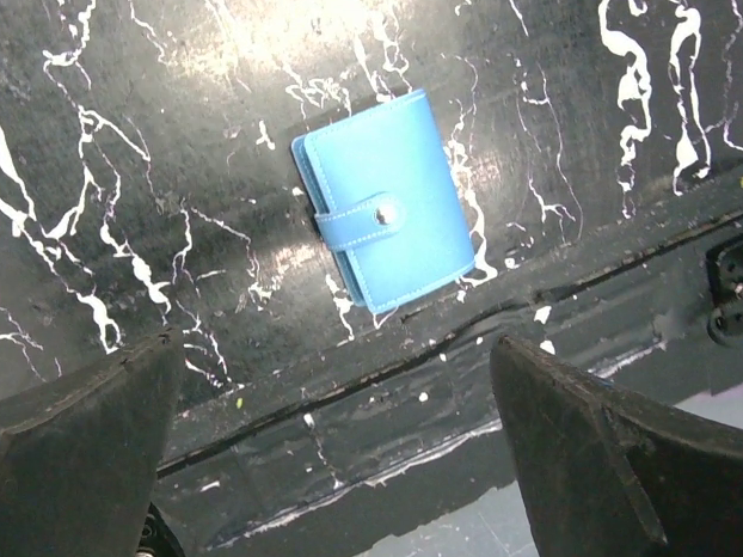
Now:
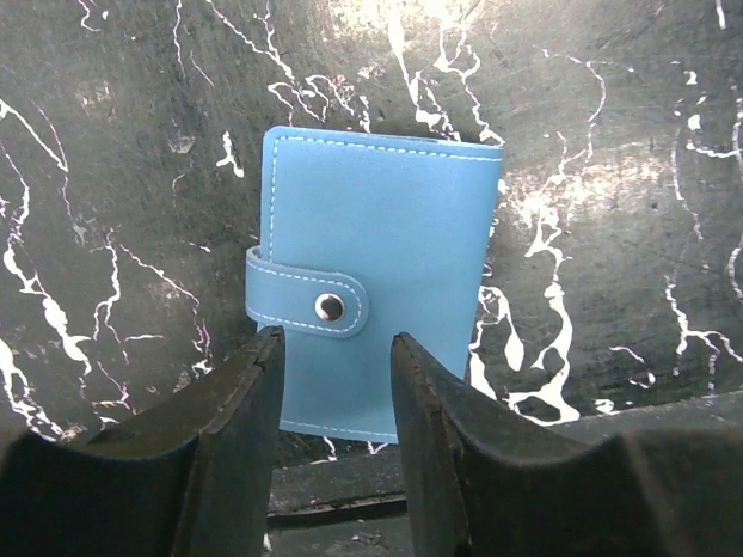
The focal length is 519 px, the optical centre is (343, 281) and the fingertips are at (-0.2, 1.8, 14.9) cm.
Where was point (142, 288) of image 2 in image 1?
[208, 237]
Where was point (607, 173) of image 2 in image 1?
[486, 118]
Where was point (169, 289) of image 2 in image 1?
[228, 235]
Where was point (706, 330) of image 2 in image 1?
[553, 204]
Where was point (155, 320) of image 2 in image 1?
[219, 260]
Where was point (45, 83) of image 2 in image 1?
[132, 101]
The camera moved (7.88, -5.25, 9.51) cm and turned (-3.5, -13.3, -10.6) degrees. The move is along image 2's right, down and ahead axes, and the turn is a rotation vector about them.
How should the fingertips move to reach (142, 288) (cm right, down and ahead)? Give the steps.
Match in image 1: (208, 237)
Lens distortion: small
Without the rotation = (208, 237) rotated by (3.5, 13.3, 10.6) degrees = (343, 194)
Disparity in x = 343 − 142 = 201 px
Pixels from centre = 343 − 343 = 0 px
Depth = (focal length × move right − pixels from centre × move ahead) / disparity = (519 × 7.88 − 0 × 9.51) / 201 = (4089.72 − 0) / 201 = 4089.72 / 201 = 20.3 cm
Right of the camera = (x − centre x) × depth / focal length = (142 − 343) × 20.3 / 519 = -7.9 cm
Down from the camera = (y − centre y) × depth / focal length = (288 − 281) × 20.3 / 519 = 0.3 cm
Offset = (right, down, depth) − fingertips = (-7.9, 0.3, 20.3) − (-0.2, 1.8, 14.9) = (-7.7, -1.5, 5.4) cm
Between the fingers? no
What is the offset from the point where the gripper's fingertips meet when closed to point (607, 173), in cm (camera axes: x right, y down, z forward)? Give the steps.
Match in image 1: (486, 118)
Lens distortion: small
Without the rotation = (486, 118) rotated by (3.5, 13.3, 10.6) degrees = (667, 108)
Disparity in y = 108 − 173 = -65 px
Pixels from centre = 108 − 281 = -173 px
Depth = (focal length × move down − pixels from centre × move ahead) / disparity = (519 × (-5.25) − (-173) × 9.51) / (-65) = (-2724.75 − (-1645.23)) / (-65) = -1079.52 / (-65) = 16.6 cm
Right of the camera = (x − centre x) × depth / focal length = (607 − 343) × 16.6 / 519 = 8.4 cm
Down from the camera = (y − centre y) × depth / focal length = (173 − 281) × 16.6 / 519 = -3.5 cm
Offset = (right, down, depth) − fingertips = (8.4, -3.5, 16.6) − (-0.2, 1.8, 14.9) = (8.6, -5.3, 1.7) cm
Between the fingers? no
